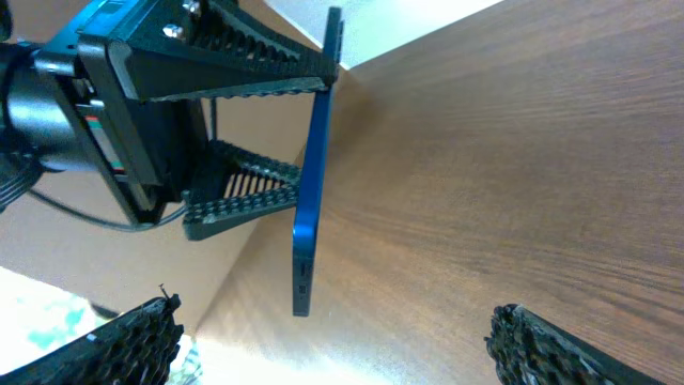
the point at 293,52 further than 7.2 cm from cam Yes.
